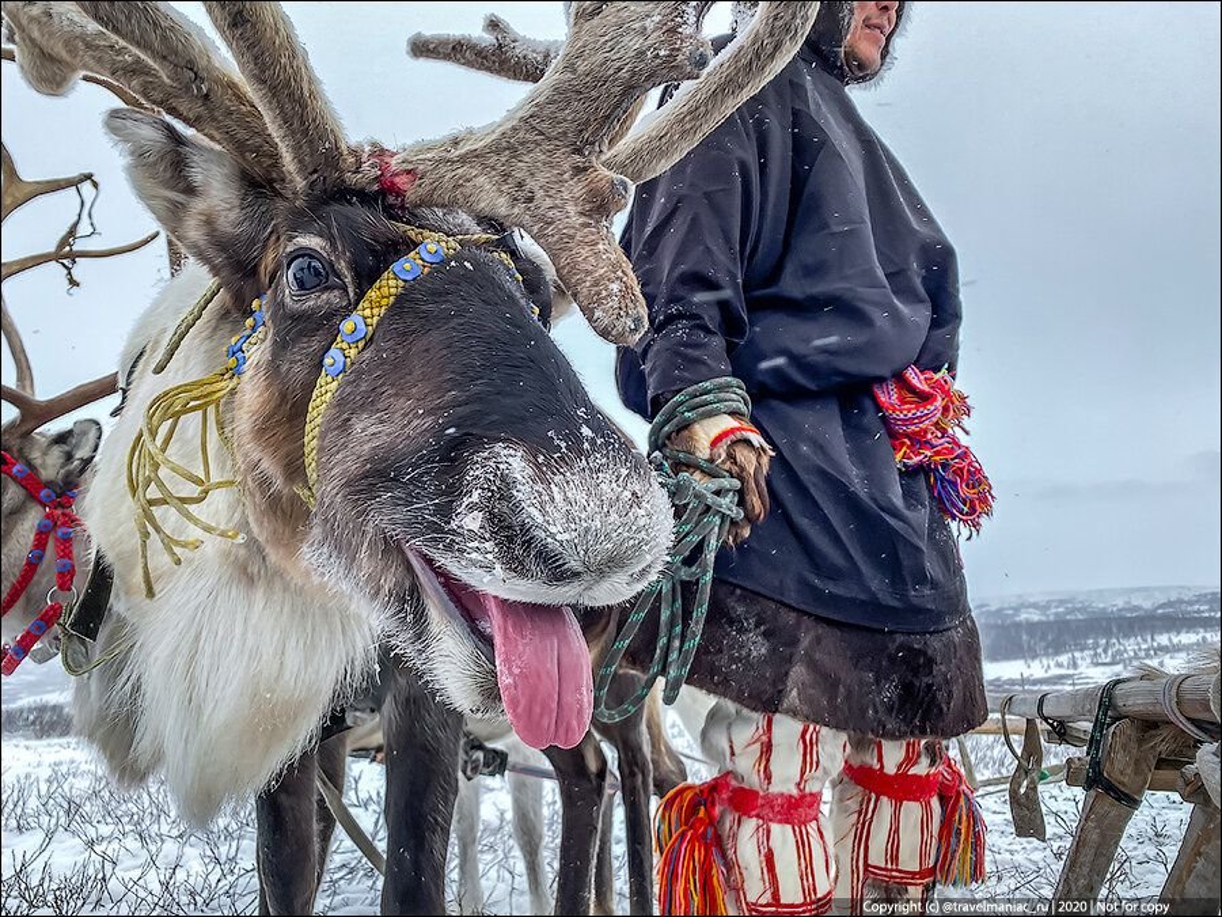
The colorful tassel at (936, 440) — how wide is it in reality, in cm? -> 12.5 cm
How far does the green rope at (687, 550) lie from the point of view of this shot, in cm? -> 149.3 cm
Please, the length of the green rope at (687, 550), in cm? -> 43.3 cm
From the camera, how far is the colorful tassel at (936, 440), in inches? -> 66.6 in
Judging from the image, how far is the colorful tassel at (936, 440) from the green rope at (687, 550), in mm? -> 428 mm
